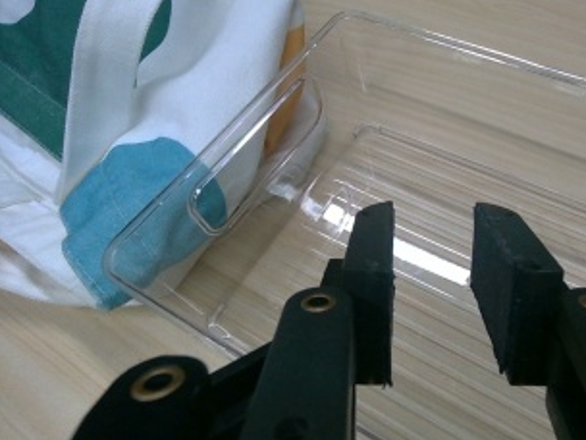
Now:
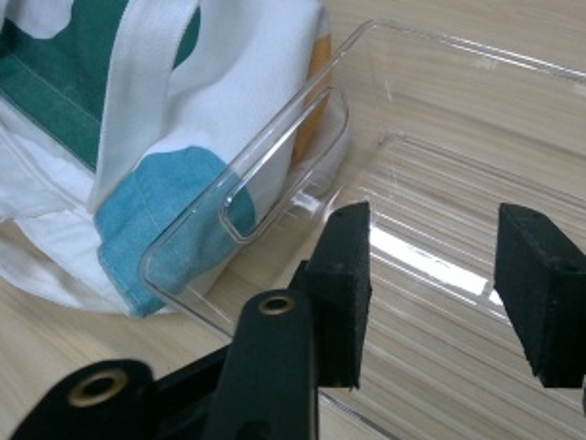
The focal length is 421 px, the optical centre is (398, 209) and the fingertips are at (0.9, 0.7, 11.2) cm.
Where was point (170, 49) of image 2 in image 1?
[137, 38]
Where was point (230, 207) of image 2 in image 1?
[199, 199]
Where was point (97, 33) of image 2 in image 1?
[62, 19]
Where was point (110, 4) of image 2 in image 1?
out of view
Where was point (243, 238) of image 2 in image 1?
[214, 230]
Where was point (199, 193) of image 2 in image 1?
[166, 185]
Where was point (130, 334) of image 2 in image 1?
[101, 328]
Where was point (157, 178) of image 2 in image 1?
[124, 170]
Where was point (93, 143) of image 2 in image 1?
[60, 133]
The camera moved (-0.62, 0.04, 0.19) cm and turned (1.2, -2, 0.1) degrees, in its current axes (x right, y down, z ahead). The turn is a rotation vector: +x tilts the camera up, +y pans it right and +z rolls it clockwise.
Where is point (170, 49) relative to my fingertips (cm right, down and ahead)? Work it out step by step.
Match in image 1: (137, 38)
Lens distortion: small, but the parallax is too slight for a reliable depth
Depth by eye ~ 17.5 cm
Right of the camera = (x - centre x) * depth / focal length = (170 - 398) * 17.5 / 421 = -9.5 cm
Down from the camera = (y - centre y) * depth / focal length = (49 - 209) * 17.5 / 421 = -6.7 cm
Offset = (right, down, depth) - fingertips = (-9.5, -6.7, 17.5) - (0.9, 0.7, 11.2) = (-10.4, -7.4, 6.3) cm
Is that point where the fingertips would close? no
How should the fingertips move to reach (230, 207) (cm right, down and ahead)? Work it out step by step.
Match in image 1: (199, 199)
Lens distortion: small
With the camera's turn undone = (199, 199) rotated by (-1.2, 2, -0.1) degrees = (217, 208)
Parallax in x = 217 - 230 = -13 px
Pixels from centre = 217 - 398 = -181 px
Depth = (focal length * move right - pixels from centre * move ahead) / parallax = (421 * (-0.62) - (-181) * 0.19) / (-13) = (-261.02 - (-34.39)) / (-13) = -226.63 / (-13) = 17.4 cm
Right of the camera = (x - centre x) * depth / focal length = (230 - 398) * 17.4 / 421 = -6.9 cm
Down from the camera = (y - centre y) * depth / focal length = (207 - 209) * 17.4 / 421 = -0.1 cm
Offset = (right, down, depth) - fingertips = (-6.9, -0.1, 17.4) - (0.9, 0.7, 11.2) = (-7.8, -0.8, 6.2) cm
Is that point where the fingertips would close? no
